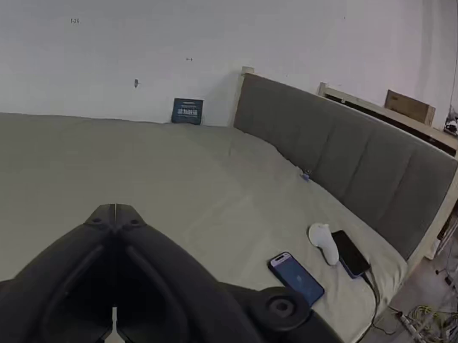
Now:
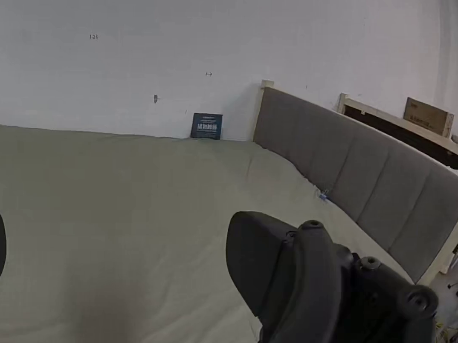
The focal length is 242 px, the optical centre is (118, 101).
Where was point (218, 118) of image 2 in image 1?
[199, 103]
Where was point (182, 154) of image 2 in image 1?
[164, 139]
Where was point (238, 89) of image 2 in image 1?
[219, 76]
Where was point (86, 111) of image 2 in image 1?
[67, 96]
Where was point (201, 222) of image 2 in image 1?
[185, 200]
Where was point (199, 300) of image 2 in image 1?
hidden
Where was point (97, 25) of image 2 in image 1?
[78, 10]
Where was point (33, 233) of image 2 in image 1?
[14, 212]
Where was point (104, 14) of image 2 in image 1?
out of view
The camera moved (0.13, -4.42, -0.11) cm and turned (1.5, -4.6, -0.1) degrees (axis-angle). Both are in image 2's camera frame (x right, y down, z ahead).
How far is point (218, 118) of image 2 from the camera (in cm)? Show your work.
In image 1: (199, 103)
Lens distortion: too large to triangulate
Depth ≈ 127.8 cm
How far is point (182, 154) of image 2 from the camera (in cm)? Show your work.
In image 1: (164, 139)
Lens distortion: small
With the camera's turn undone = (164, 139) rotated by (-1.5, 4.6, 0.1) degrees = (185, 146)
Parallax in y = 146 - 154 = -8 px, too small to triangulate
Depth ≈ 101.9 cm
